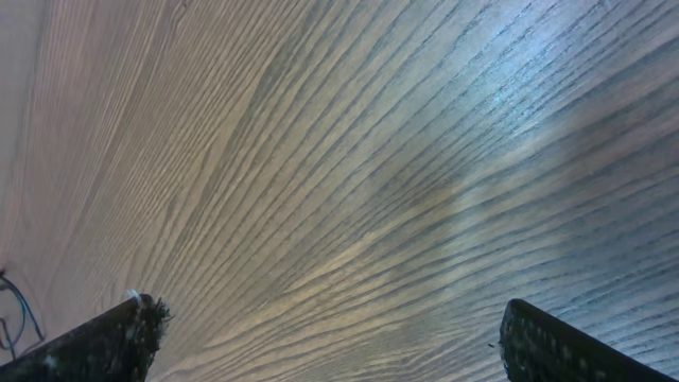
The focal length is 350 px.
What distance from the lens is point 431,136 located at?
0.17 m

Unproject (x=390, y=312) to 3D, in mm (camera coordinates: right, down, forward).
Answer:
(33, 74, 206)

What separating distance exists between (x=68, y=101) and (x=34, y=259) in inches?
12.78

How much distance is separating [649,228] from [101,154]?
431 millimetres

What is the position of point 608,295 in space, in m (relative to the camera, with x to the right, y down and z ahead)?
(0.116, 0.045, 0.146)

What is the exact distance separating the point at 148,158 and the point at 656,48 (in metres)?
0.34

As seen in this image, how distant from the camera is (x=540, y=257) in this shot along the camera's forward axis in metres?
0.16

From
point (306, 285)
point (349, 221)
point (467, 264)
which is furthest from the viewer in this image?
point (306, 285)

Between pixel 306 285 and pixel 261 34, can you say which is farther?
pixel 306 285

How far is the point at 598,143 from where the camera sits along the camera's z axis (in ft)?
0.45

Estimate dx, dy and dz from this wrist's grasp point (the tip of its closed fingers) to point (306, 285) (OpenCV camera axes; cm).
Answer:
(-2.1, 3.2, 14.3)

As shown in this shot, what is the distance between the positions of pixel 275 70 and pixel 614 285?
206 millimetres

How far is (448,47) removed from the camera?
0.523 feet

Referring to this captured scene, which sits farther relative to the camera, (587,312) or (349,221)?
(349,221)

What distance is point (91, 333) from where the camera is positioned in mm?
69

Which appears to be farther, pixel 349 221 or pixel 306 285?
pixel 306 285

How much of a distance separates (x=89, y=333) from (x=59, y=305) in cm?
59.8

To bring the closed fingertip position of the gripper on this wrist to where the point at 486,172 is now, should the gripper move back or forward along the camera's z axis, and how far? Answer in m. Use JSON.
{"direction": "forward", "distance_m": 0.067}

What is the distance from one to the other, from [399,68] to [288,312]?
18.4 cm

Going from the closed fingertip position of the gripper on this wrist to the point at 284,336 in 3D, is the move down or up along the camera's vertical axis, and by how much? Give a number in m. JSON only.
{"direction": "down", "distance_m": 0.077}

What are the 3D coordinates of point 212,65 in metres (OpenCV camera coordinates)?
(-0.087, -0.088, 0.242)

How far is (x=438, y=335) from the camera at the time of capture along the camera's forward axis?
7.57 inches

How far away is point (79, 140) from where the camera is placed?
0.38m

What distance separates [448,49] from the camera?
16.0 cm

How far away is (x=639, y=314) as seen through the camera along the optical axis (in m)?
0.14

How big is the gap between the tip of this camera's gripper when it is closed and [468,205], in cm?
10.3

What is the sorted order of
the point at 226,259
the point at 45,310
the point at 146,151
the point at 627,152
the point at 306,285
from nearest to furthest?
the point at 627,152 → the point at 306,285 → the point at 226,259 → the point at 146,151 → the point at 45,310
